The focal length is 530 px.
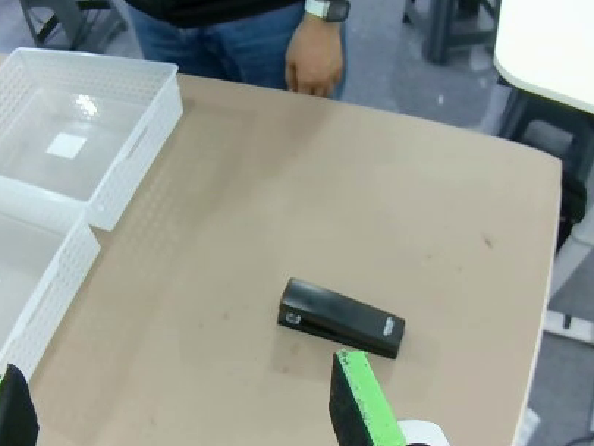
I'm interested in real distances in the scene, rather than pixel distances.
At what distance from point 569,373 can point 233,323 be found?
1.172m

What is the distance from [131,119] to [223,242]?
232 millimetres

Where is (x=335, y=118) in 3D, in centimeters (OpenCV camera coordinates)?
(4.7, -12.6, 63.5)

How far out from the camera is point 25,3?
1.775 metres

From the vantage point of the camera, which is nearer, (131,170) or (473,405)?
(473,405)

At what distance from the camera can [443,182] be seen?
1.888 feet

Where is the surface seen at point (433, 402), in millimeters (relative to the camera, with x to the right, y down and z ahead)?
(126, 160, 454)

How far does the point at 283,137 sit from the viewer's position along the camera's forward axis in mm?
627

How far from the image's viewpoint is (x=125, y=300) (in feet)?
1.753

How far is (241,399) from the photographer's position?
1.547 ft

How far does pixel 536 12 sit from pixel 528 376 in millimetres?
551

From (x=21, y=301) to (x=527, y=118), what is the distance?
130.1 cm

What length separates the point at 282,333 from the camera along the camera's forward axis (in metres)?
0.502

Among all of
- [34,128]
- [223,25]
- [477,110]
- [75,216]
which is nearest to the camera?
[75,216]

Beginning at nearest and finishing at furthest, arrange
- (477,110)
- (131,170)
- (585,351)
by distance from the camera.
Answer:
(131,170), (585,351), (477,110)

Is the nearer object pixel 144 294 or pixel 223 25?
pixel 144 294

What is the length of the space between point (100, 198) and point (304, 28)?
354 mm

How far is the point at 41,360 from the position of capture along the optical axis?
50.5cm

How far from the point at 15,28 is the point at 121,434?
96.52 inches

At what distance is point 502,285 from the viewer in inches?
19.95

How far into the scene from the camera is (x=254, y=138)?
2.065ft

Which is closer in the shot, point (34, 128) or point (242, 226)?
point (242, 226)

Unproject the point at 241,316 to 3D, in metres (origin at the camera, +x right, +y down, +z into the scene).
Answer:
(-0.054, 0.091, 0.515)
